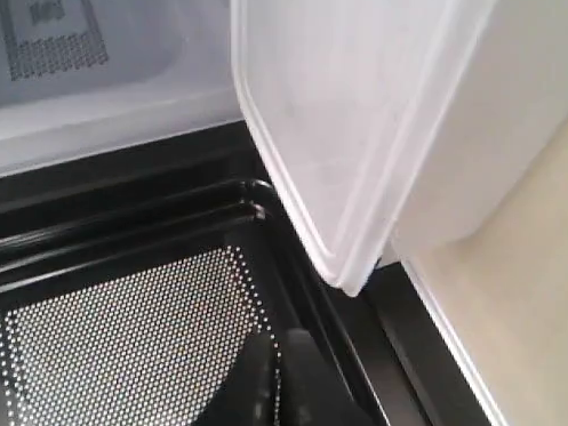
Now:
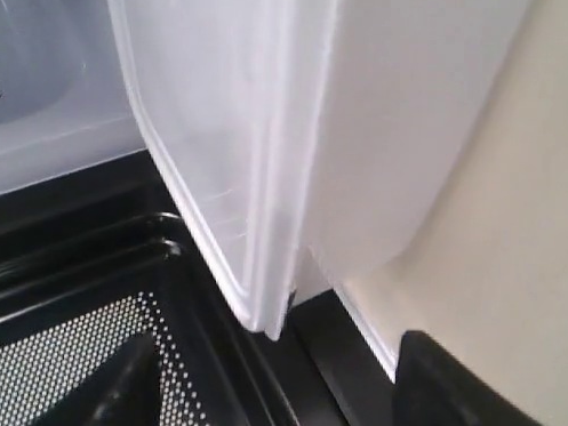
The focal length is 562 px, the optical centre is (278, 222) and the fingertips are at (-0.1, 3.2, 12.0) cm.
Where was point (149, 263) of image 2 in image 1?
[239, 221]
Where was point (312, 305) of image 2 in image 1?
[385, 272]
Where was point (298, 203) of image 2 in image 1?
[408, 182]
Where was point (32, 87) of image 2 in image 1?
[137, 53]
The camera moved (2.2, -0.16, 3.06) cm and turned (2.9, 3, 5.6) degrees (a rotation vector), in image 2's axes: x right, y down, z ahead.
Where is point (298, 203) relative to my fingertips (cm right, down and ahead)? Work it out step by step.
Match in image 1: (408, 182)
Lens distortion: small
Corrected for the turn = (408, 182) rotated by (-2.9, -3, -5.6) degrees = (374, 200)
Parallax in x = 374 − 298 = 76 px
Pixels from centre = 374 − 278 = 96 px
Depth = (focal length × move right − pixels from centre × move ahead) / parallax = (562 × 2.2 − 96 × 3.06) / 76 = (1236.4 − 293.76) / 76 = 942.64 / 76 = 12.4 cm
Right of the camera = (x − centre x) × depth / focal length = (298 − 278) × 12.4 / 562 = 0.4 cm
Down from the camera = (y − centre y) × depth / focal length = (203 − 222) × 12.4 / 562 = -0.4 cm
From the fingertips = (right, down, depth) − fingertips = (0.4, -0.4, 12.4) − (-0.1, 3.2, 12.0) = (0.5, -3.6, 0.4) cm
Is that point where the fingertips would close? no
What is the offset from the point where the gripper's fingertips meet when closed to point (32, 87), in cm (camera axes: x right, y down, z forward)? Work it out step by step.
Match in image 1: (137, 53)
Lens distortion: small
Corrected for the turn = (137, 53) rotated by (-2.9, -3, -5.6) degrees = (93, 97)
Parallax in x = 93 − 32 = 61 px
Pixels from centre = 93 − 278 = -185 px
Depth = (focal length × move right − pixels from centre × move ahead) / parallax = (562 × 2.2 − (-185) × 3.06) / 61 = (1236.4 − (-566.1)) / 61 = 1802.5 / 61 = 29.5 cm
Right of the camera = (x − centre x) × depth / focal length = (32 − 278) × 29.5 / 562 = -12.9 cm
Down from the camera = (y − centre y) × depth / focal length = (87 − 222) × 29.5 / 562 = -7.1 cm
From the fingertips = (right, down, depth) − fingertips = (-12.9, -7.1, 29.5) − (-0.1, 3.2, 12.0) = (-12.8, -10.3, 17.5) cm
Is that point where the fingertips would close? no
